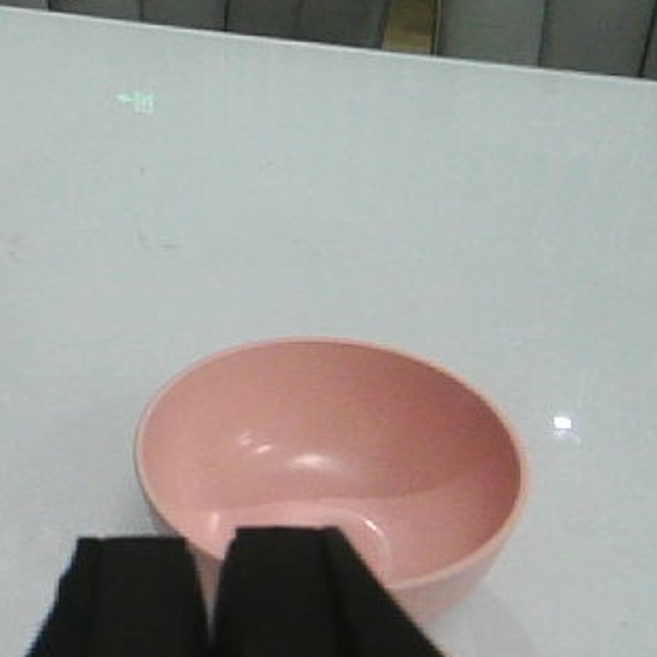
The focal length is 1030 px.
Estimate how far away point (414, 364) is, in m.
0.404
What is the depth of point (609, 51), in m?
1.180
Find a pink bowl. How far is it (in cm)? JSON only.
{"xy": [355, 437], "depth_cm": 41.3}
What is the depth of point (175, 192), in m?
0.657
